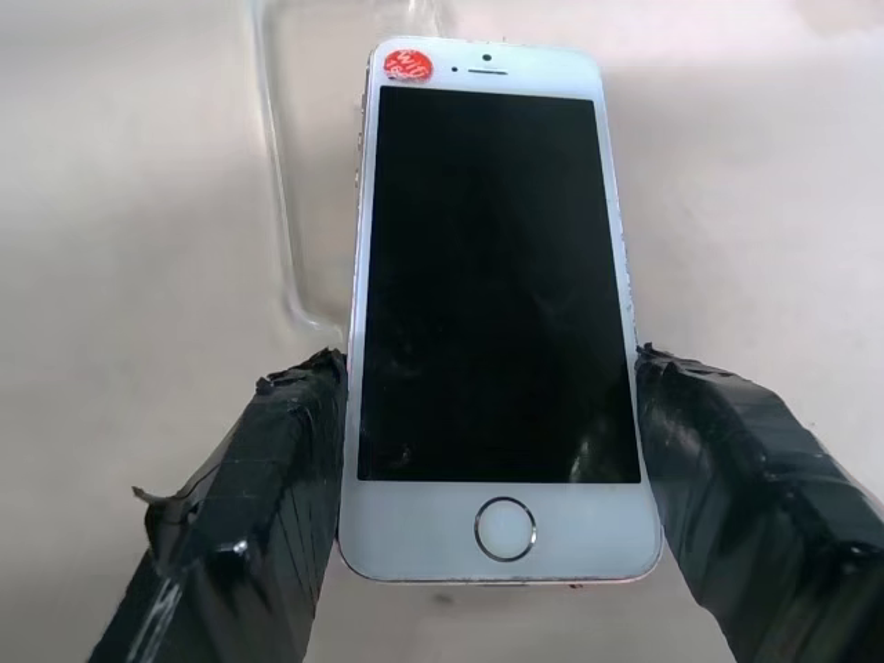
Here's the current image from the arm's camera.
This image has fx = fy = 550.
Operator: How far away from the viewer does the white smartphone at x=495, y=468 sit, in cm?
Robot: about 9.4 centimeters
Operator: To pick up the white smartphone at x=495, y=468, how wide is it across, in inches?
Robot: about 2.2 inches
